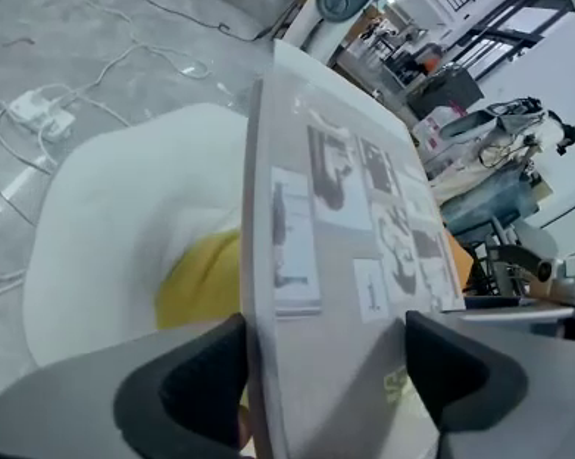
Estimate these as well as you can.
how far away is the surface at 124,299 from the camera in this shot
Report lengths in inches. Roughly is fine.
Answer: Looks like 9 in.
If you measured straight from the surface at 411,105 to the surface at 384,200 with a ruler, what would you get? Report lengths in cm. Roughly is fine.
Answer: Around 296 cm.
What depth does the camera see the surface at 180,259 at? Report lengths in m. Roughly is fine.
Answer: Approximately 0.29 m.
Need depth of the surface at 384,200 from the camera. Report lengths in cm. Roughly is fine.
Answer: The surface at 384,200 sits about 12 cm away.
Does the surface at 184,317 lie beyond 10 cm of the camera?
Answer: Yes.
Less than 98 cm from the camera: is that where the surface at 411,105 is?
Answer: No.
